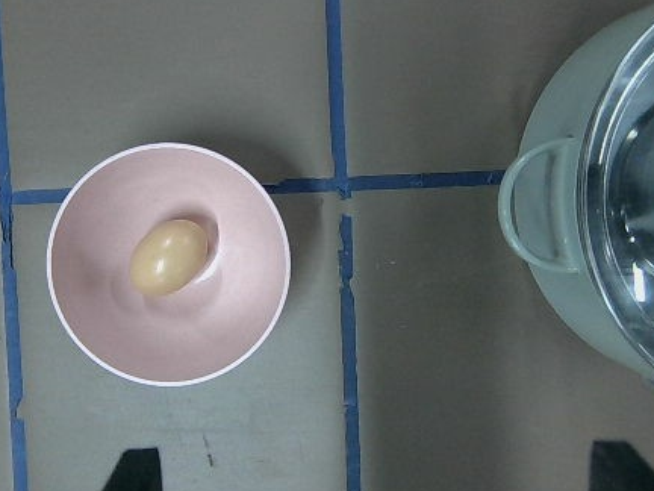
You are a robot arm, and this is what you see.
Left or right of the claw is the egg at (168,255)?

The egg at (168,255)? left.

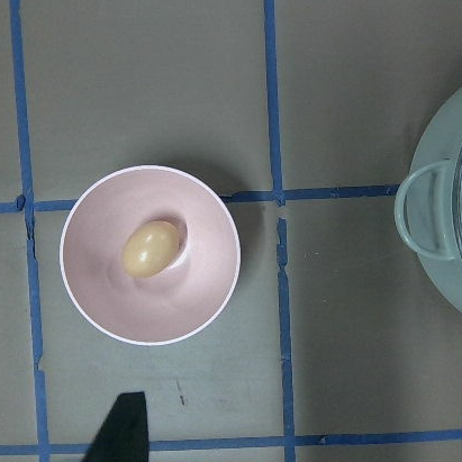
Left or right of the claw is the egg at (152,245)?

The egg at (152,245)? left.

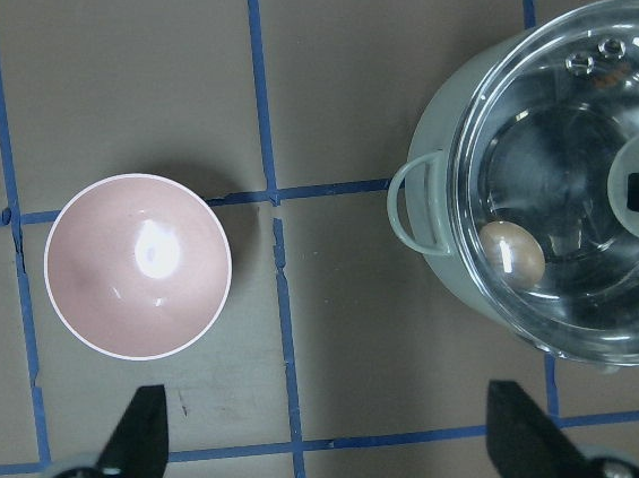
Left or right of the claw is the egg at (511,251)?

The egg at (511,251)? right.

